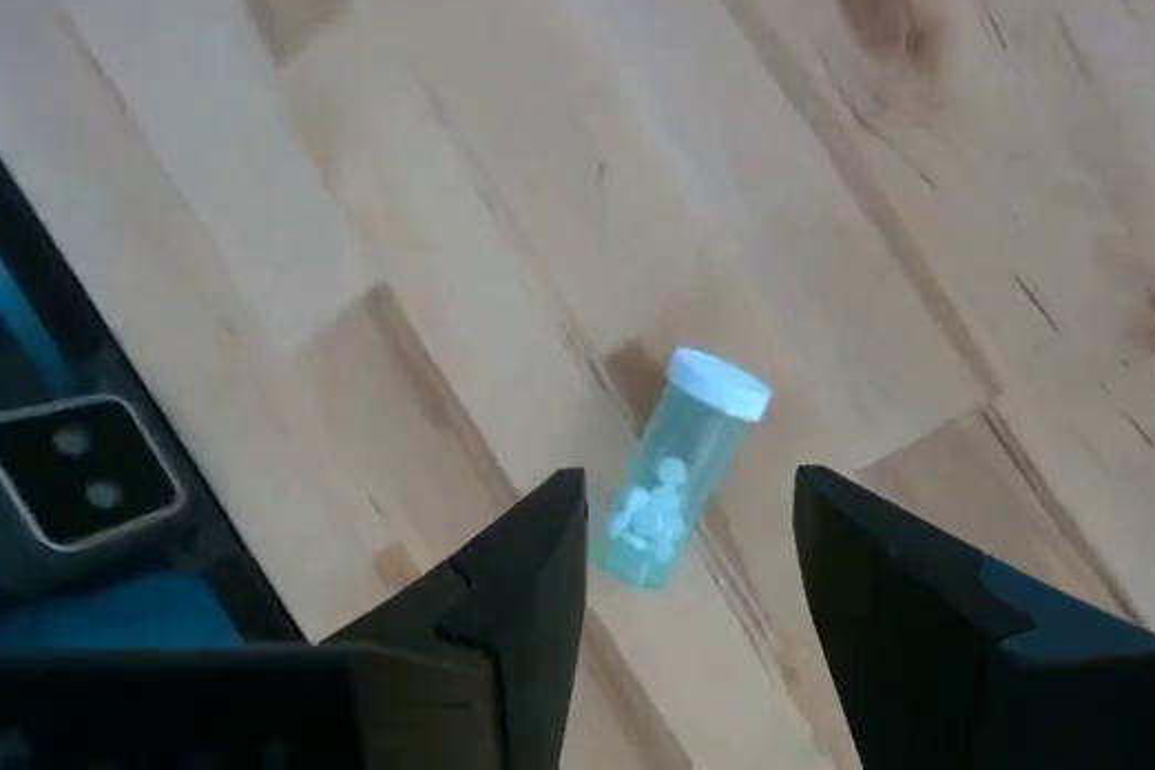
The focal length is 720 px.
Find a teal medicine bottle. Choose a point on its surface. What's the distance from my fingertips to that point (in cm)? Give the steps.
Where the fingertips would meet: at (704, 496), depth ≈ 10.9 cm
Teal medicine bottle: at (671, 465), depth ≈ 19.4 cm
Ahead = object depth − fingertip depth = 19.4 − 10.9 = 8.5 cm
Right of the fingertips ≈ -0.1 cm
Down from the fingertips ≈ 0.6 cm
Distance = √(ahead² + right² + down²) = √(8.5² + (-0.1)² + 0.6²) = 8.5 cm
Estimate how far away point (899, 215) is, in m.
0.181
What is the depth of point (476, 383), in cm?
21.0
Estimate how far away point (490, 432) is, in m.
0.211
